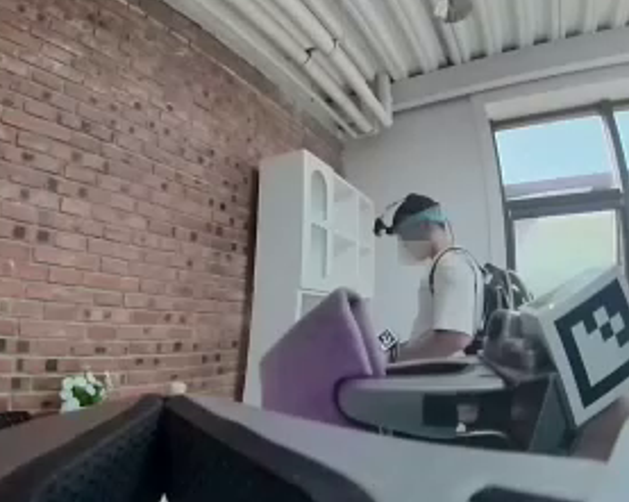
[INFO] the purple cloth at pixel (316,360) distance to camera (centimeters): 25
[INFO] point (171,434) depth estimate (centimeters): 9
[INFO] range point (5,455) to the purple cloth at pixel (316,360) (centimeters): 21
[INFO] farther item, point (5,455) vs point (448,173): point (448,173)
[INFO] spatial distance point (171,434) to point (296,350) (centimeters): 17
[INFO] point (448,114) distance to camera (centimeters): 277
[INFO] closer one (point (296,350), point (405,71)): point (296,350)
